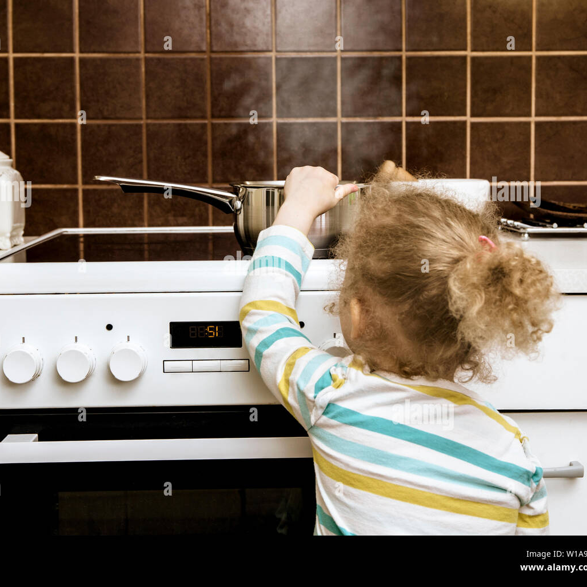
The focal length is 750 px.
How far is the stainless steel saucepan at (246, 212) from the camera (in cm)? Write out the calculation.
Edges: (94, 179), (366, 186)
Physical size ≈ 38.9 cm
Apparent size = √((366 − 94)² + (186 − 179)²) = 272 px
Distance = focal length × physical size ÷ apparent size = 750 × 38.9 ÷ 272 = 107.3 cm
